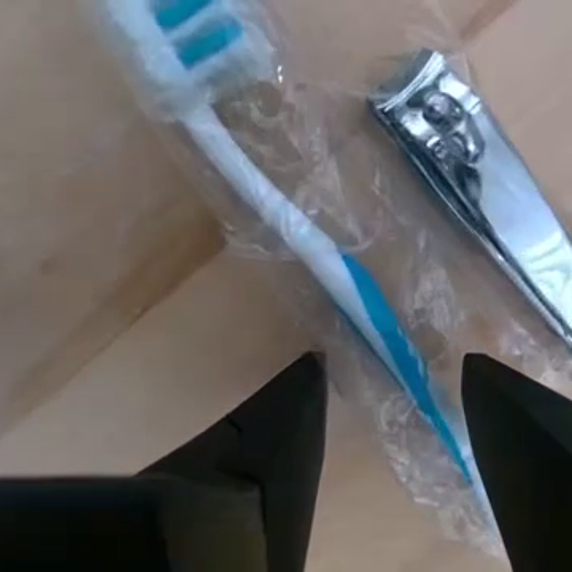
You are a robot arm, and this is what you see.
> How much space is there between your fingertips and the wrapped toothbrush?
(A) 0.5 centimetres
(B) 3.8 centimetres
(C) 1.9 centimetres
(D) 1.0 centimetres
(B)
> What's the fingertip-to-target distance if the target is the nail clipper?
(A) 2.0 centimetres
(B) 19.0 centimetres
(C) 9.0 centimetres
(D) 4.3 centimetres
(D)
